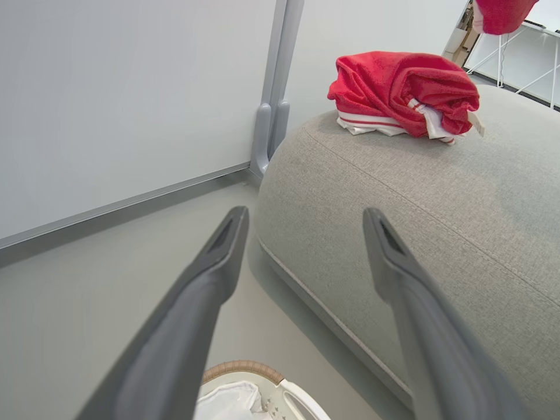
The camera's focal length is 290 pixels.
distance camera point (45, 55) -> Approximately 367mm
Looking from the camera, how much further away is point (48, 164) than the sofa at (477, 234)? -> Approximately 166mm
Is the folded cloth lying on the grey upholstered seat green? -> No, the cloth lying there is red with some white.
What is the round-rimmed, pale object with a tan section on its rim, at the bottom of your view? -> A basket with a white lining
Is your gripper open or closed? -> Your gripper is open.
Point (345, 406) vs point (362, 329), which is nearer the lens? -> Point (362, 329)
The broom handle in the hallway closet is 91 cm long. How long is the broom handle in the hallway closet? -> The broom handle is 91 cm long.
Is it point (88, 363) or point (525, 43) that's farther from the camera? -> Point (525, 43)
